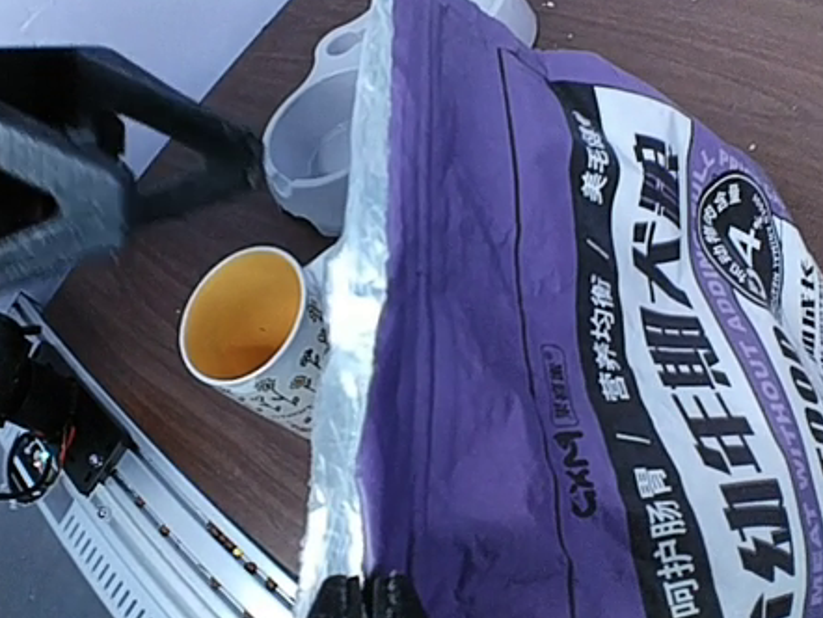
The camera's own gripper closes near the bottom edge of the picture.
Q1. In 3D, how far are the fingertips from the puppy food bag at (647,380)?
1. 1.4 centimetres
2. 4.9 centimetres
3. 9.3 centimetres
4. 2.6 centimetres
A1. 3

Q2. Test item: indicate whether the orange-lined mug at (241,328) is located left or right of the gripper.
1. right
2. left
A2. 2

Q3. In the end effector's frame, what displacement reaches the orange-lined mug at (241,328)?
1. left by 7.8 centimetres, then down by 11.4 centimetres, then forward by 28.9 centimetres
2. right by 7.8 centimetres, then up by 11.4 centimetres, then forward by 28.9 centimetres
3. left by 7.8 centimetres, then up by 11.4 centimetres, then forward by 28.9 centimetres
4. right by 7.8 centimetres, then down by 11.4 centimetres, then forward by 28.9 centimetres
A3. 1

